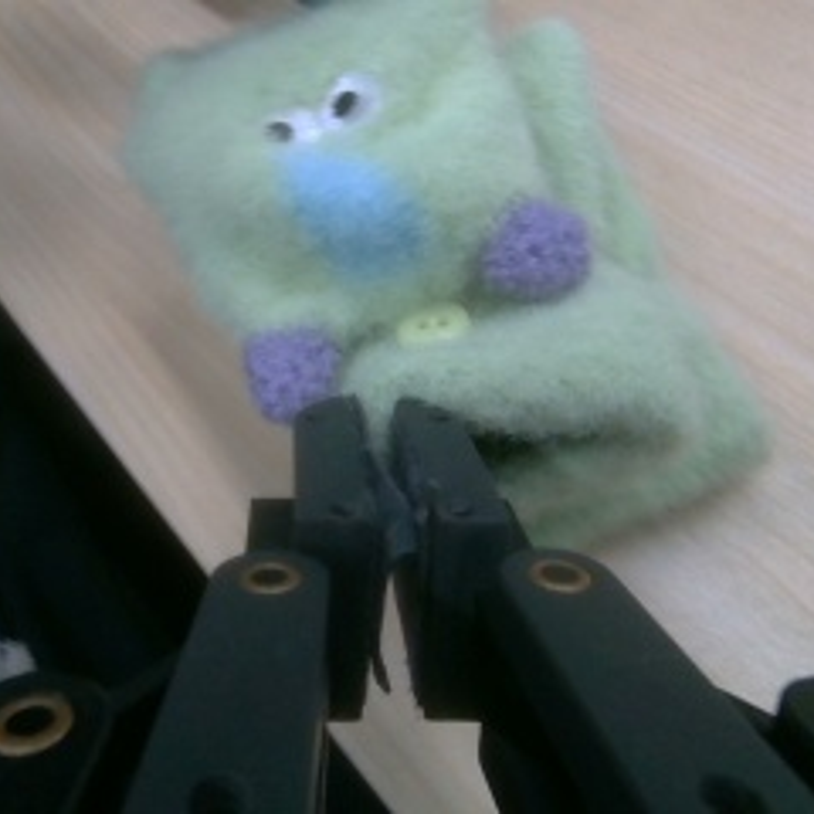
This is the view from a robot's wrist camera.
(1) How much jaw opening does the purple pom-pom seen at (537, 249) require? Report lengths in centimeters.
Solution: 1.3 centimeters
